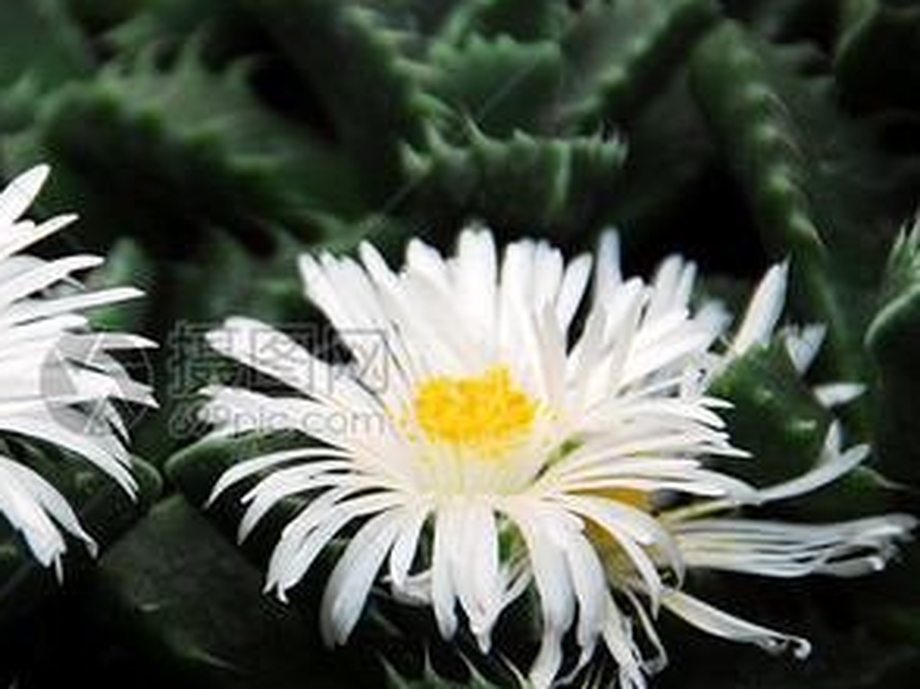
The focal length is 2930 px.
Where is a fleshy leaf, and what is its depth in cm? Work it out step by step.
Position in the image: (802, 183)
Opposite edges: (727, 26), (865, 374)
Apparent span = √((865 - 727)² + (374 - 26)²) = 374 px
Real span ≈ 3.3 cm
Depth = focal length · real span / apparent span = 2930 · 3.3 / 374 = 25.9 cm
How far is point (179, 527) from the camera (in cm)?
24.0
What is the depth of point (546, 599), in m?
0.218
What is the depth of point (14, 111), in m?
0.281
